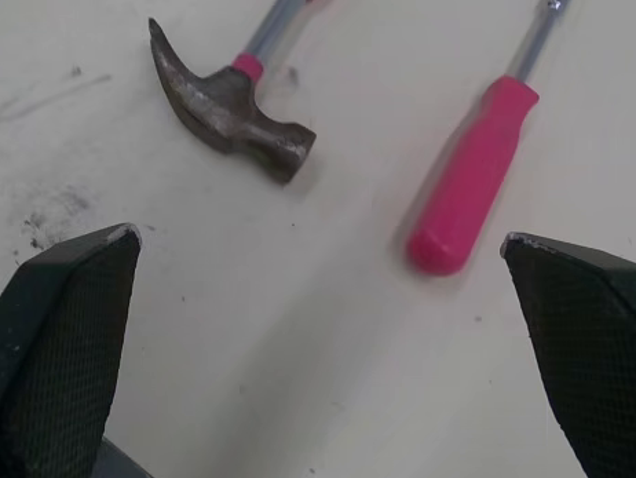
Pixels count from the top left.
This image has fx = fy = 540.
Give me the depth of the spot at (344, 131).

20.1 cm

Please estimate how far the spot at (412, 247) lies from the spot at (201, 245).

7.1 cm

What is the depth value of the spot at (183, 11)?

20.0 cm

please estimate depth for the spot at (412, 247)

18.6 cm

the depth at the spot at (395, 321)?

18.5 cm

